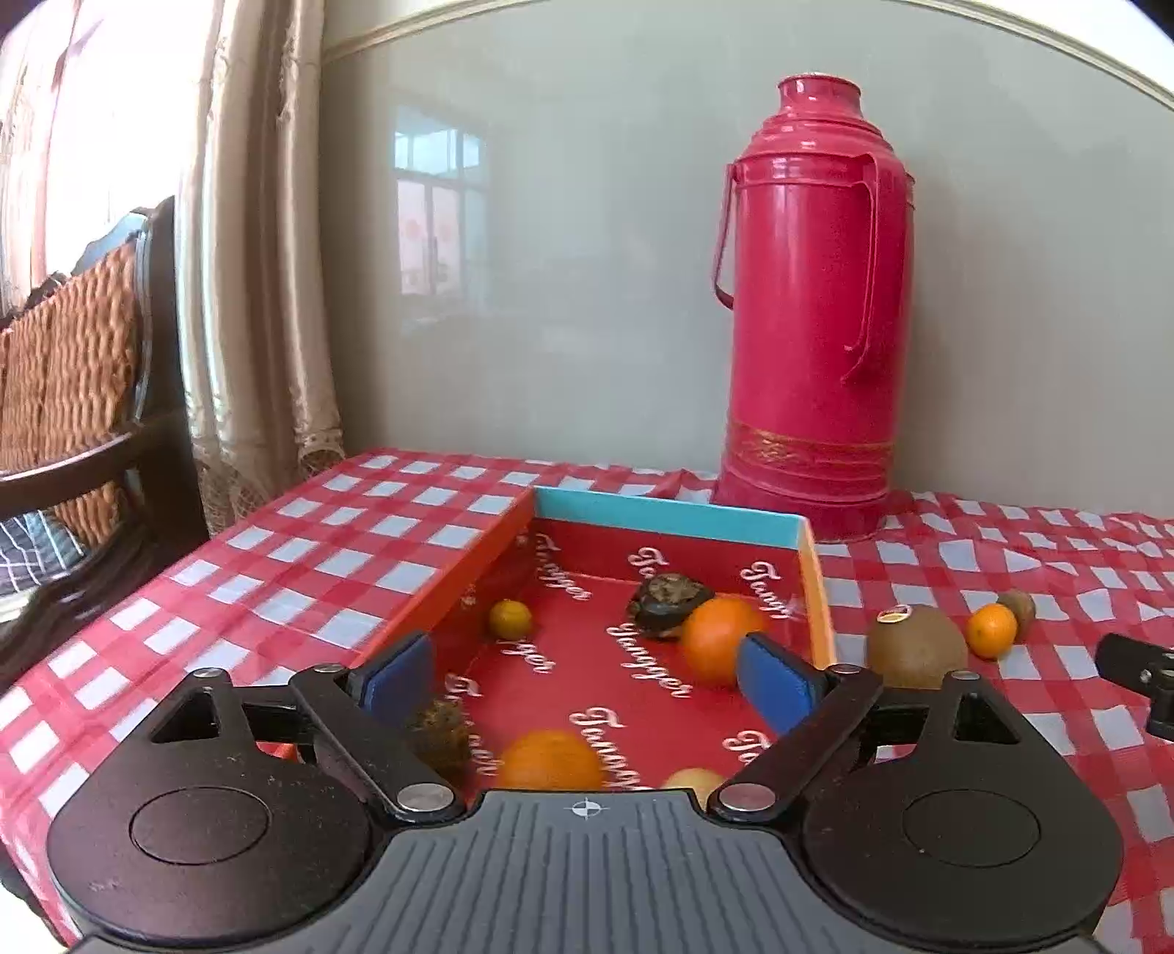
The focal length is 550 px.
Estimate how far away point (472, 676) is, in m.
0.26
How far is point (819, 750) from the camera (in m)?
0.07
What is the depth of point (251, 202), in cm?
46.6
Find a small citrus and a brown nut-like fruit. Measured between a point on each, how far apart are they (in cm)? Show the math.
Small citrus: at (511, 618), depth: about 27.8 cm
Brown nut-like fruit: at (1018, 607), depth: about 24.8 cm
Gap in the image plane: about 29.7 cm
Depth gap = 27.8 - 24.8 = 3.0 cm
Straight-line distance = sqrt(gap in the image plane^2 + depth gap^2) = sqrt(29.7^2 + 3.0^2) = 29.9 cm
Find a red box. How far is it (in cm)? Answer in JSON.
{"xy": [665, 518], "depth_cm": 32.1}
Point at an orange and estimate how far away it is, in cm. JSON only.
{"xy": [716, 635], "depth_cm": 23.8}
